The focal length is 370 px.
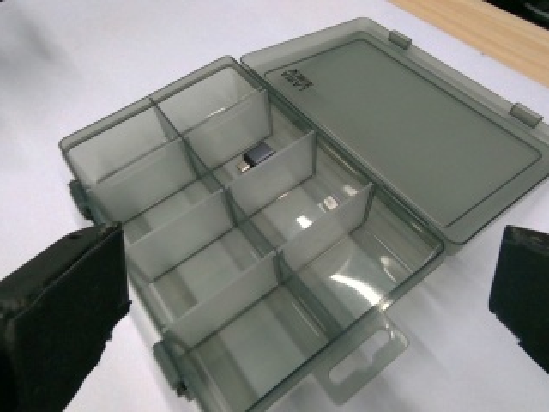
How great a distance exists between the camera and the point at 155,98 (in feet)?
0.82

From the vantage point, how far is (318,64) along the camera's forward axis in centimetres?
30.1

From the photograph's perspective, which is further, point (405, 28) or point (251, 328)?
point (405, 28)

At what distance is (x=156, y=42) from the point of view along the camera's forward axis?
35.3cm

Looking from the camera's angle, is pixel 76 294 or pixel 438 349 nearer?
pixel 76 294

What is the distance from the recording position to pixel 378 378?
7.30 inches

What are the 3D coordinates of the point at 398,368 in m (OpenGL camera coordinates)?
(0.062, -0.081, -0.187)

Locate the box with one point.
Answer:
[251, 258]

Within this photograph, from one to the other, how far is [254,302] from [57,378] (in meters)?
0.15

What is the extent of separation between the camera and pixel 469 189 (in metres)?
0.23

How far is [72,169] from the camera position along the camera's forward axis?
22.0 centimetres

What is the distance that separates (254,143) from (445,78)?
152 mm

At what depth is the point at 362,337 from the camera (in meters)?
0.16

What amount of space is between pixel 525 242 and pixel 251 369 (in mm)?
151

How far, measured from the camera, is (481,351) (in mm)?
188

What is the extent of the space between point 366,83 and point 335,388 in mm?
225

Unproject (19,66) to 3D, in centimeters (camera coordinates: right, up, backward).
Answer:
(-24.5, 13.4, -35.3)

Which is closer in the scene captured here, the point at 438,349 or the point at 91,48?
the point at 438,349
